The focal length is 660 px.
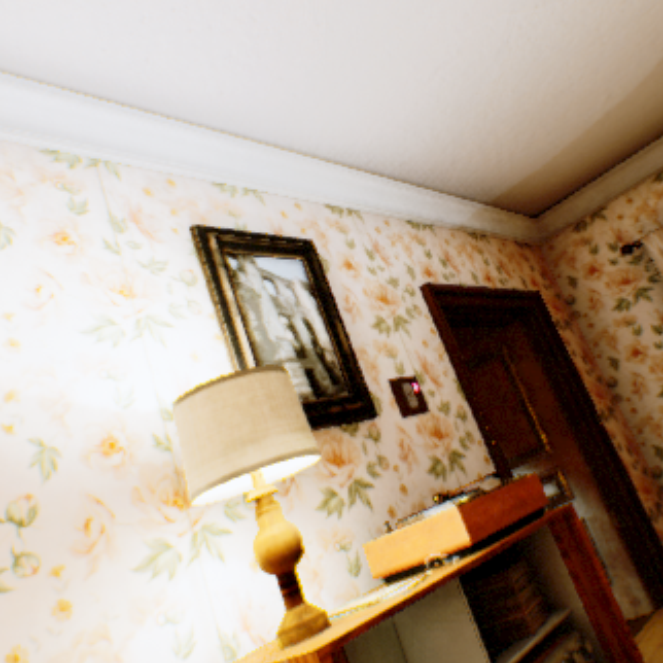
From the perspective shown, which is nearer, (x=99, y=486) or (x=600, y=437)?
(x=99, y=486)

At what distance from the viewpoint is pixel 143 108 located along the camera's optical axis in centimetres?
297

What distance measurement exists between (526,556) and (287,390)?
4.67 ft

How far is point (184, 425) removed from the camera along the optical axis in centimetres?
212

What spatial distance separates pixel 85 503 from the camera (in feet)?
7.19

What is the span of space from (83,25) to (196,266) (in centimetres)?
103

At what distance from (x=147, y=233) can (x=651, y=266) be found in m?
4.26

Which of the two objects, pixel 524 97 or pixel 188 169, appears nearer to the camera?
pixel 188 169

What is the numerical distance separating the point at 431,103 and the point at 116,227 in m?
1.90

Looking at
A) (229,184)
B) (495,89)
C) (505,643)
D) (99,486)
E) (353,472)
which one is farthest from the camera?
(495,89)

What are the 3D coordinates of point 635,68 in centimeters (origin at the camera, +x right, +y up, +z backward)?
(199, 172, -397)

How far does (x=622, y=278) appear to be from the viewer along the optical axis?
5.46 metres

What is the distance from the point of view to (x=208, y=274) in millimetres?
2919

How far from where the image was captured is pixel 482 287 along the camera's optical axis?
463 centimetres

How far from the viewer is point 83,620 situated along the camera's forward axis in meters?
2.05

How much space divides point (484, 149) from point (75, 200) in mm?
2752

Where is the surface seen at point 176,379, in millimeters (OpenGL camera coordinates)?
(-574, -170, -2612)

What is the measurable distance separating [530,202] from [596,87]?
61.6 inches

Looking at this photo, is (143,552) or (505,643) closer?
(143,552)

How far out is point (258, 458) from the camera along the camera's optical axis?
201cm

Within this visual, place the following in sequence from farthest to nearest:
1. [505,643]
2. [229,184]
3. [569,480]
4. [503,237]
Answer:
[503,237]
[569,480]
[229,184]
[505,643]

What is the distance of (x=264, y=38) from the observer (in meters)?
2.78

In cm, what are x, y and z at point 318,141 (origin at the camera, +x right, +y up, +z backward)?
(-6, 108, -364)
